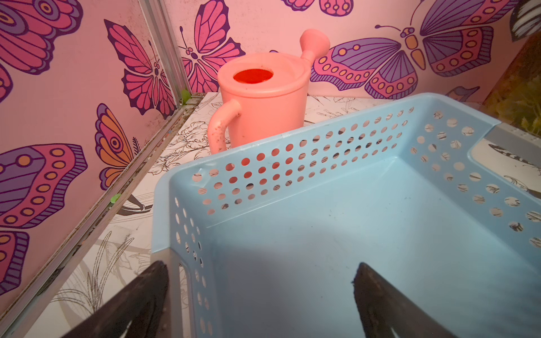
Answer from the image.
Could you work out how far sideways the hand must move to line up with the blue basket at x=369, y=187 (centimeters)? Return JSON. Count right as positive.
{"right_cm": 13.2}

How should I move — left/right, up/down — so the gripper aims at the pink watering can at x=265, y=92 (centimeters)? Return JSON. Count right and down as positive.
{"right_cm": 0.4, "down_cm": -6.7}

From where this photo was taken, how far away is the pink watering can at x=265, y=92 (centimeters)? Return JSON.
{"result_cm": 16.5}

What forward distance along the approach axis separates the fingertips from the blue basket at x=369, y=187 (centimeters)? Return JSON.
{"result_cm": 13.3}

